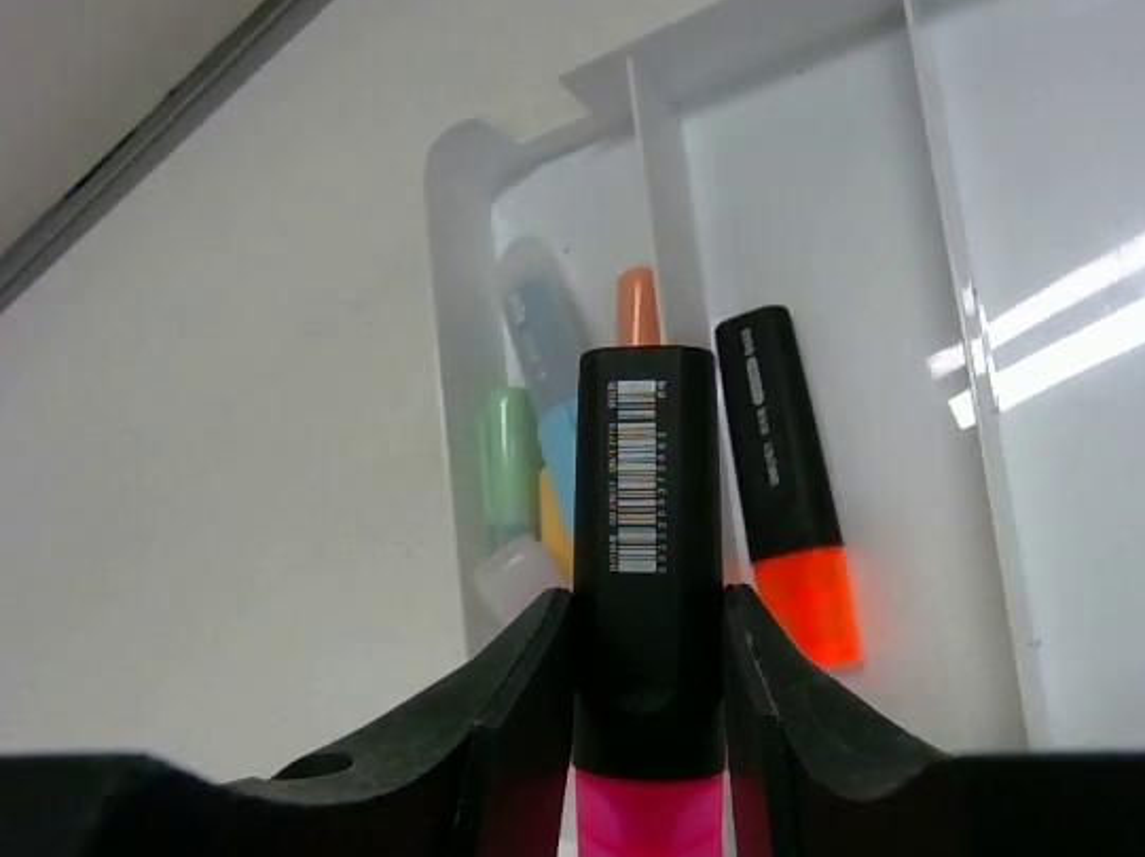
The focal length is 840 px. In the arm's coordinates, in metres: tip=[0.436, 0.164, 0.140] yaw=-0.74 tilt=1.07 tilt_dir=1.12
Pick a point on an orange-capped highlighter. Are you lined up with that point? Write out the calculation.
Orange-capped highlighter: at (796, 553)
Where the gripper would land if lowered vertically: (652, 605)
Error right in the image ≈ -0.006 m (as if seen from straight overhead; perspective puts the point's pixel right of the landing spot)
Error up in the image ≈ 0.014 m
Image right, in the arm's axes = (cos(yaw), sin(yaw)) = (cos(-0.74), sin(-0.74)) = (0.738, -0.674)
Image up, in the arm's axes = (-sin(yaw), cos(yaw)) = (0.674, 0.738)
Move = error right × image right + error up × image up = -0.006 × (0.738, -0.674) + 0.014 × (0.674, 0.738) = (0.005, 0.014) m
Goal = tip + move = (0.436, 0.164) + (0.005, 0.014) = (0.441, 0.178) m
Length of the move = √(0.005² + 0.014²) = 0.015 m
Lined up (within 0.02 m)? 0.015 < 0.02, so yes
